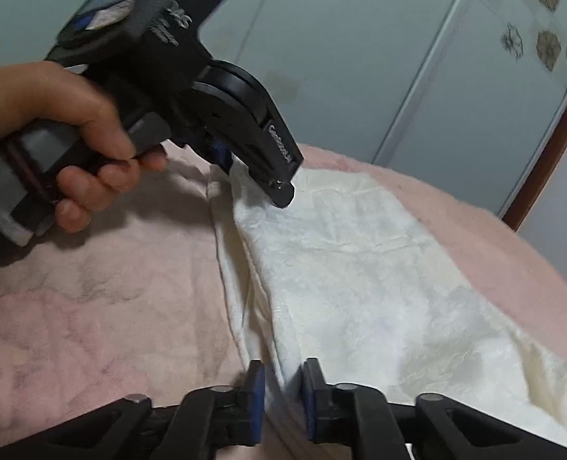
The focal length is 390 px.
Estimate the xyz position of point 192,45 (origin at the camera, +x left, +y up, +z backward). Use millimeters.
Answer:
(41, 85, -161)

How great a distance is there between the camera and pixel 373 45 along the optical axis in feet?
2.647

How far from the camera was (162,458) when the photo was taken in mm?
59

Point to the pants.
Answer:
[366,273]

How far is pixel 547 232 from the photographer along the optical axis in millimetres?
1308

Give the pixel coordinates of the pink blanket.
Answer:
(52, 326)

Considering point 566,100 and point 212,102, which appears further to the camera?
point 566,100

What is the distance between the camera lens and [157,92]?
16.9 cm

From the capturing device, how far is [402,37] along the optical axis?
81.7cm

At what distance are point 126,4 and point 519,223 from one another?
1.645 m

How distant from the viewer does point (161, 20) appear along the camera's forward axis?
14.2cm

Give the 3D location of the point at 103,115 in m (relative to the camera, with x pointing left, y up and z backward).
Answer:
(0.077, 0.052, -0.152)

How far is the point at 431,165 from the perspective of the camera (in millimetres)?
1113

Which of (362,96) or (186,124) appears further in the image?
(362,96)

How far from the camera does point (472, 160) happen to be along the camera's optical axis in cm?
117.8

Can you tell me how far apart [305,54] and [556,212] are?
3.885 ft

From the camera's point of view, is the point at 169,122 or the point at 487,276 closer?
the point at 169,122

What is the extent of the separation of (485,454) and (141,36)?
171 mm

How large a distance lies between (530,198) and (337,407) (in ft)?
5.297
